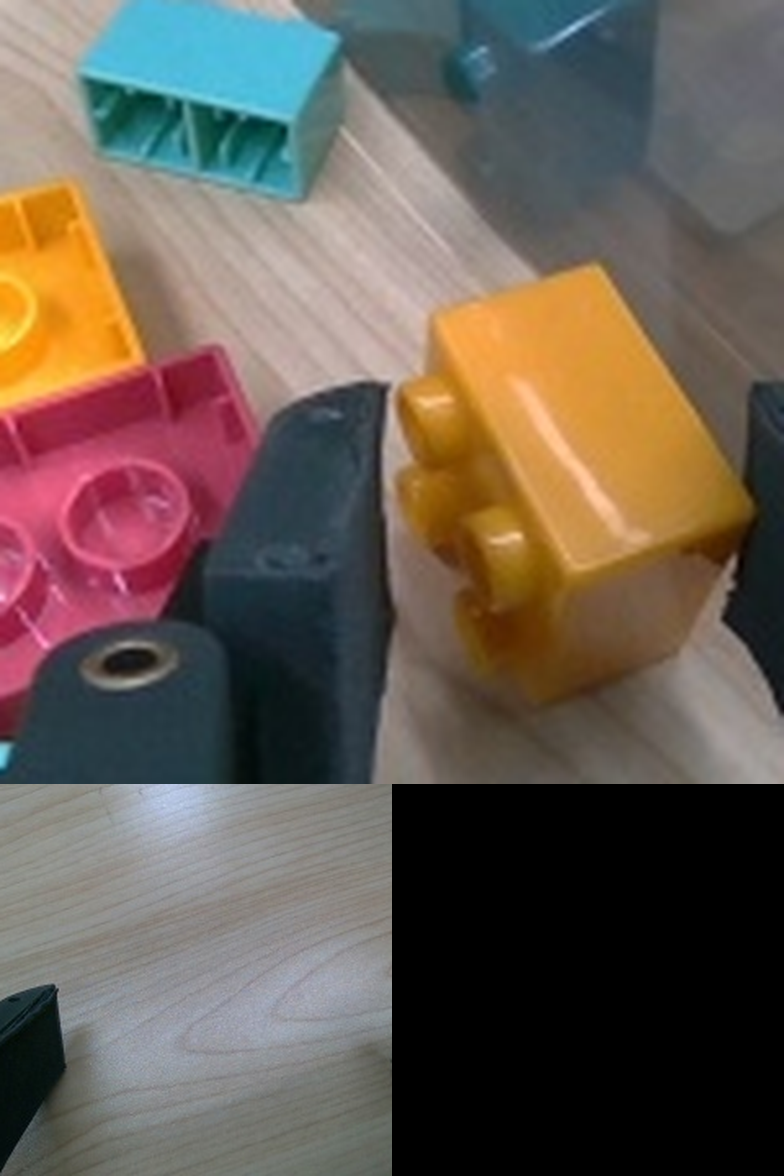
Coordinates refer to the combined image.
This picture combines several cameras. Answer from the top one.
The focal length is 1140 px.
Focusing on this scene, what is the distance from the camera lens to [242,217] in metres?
0.160

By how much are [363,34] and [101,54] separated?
0.120ft

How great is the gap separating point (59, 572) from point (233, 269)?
5.1 centimetres

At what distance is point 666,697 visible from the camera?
0.120m

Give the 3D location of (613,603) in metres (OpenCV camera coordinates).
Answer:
(0.017, 0.016, 0.086)

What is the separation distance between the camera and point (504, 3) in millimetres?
127

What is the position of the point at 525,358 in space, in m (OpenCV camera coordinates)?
(0.011, -0.003, 0.091)

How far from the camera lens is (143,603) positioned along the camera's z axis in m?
0.119

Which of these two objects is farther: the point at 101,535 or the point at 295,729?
the point at 101,535

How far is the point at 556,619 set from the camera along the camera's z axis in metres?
0.085

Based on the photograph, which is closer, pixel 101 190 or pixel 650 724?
pixel 650 724

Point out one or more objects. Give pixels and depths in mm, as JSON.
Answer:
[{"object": "small orange brick", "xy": [582, 478], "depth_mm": 85}, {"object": "teal brick", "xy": [211, 90], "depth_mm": 152}]

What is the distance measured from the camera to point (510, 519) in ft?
0.281

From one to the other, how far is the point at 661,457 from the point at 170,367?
6.2 cm

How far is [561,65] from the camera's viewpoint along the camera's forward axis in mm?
124

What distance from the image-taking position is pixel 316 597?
0.230ft
